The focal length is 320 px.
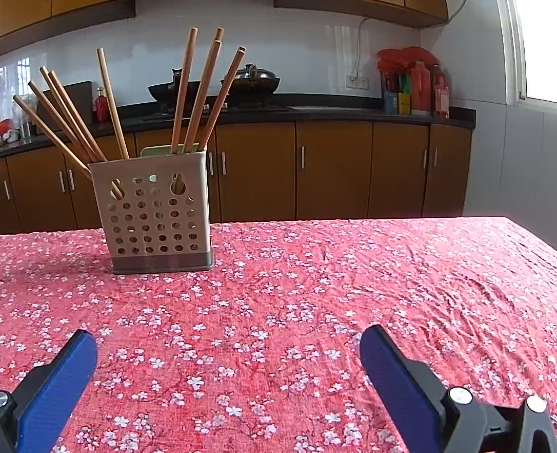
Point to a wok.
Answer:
(174, 88)

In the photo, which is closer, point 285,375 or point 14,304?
point 285,375

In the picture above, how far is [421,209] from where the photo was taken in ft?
5.81

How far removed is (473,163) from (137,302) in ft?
6.67

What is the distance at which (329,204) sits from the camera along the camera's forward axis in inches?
64.65

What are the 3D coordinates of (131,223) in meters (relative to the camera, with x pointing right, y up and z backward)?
(-0.166, 0.005, -0.334)

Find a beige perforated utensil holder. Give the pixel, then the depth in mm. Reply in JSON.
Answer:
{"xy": [156, 214], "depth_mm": 335}

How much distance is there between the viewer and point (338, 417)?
189mm

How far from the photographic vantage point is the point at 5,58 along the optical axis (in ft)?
4.48

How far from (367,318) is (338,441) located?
14.0 centimetres

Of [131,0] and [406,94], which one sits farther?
[406,94]

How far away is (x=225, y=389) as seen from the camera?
210 millimetres

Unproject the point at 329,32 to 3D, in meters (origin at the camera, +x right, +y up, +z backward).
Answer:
(0.388, 1.288, -1.824)

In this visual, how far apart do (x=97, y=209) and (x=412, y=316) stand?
151.0 cm

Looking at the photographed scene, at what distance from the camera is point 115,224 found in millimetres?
331

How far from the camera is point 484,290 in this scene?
0.33 metres

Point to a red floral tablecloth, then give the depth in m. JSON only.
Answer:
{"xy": [384, 291], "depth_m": 0.338}

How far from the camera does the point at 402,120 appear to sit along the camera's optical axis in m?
1.54

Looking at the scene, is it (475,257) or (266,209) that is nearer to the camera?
(475,257)

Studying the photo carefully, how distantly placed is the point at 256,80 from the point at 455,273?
1.42 metres
